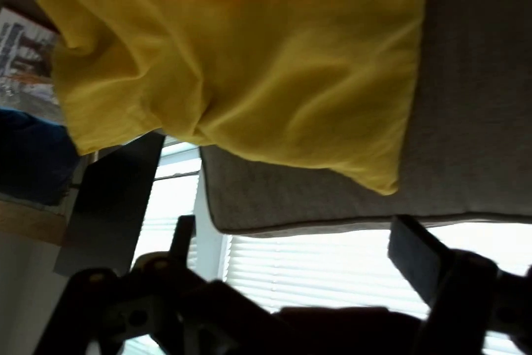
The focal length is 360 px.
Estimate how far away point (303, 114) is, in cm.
31.3
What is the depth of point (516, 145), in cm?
28.2
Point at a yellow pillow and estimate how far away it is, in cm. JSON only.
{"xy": [254, 84], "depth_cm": 30.2}
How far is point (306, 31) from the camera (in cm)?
26.9
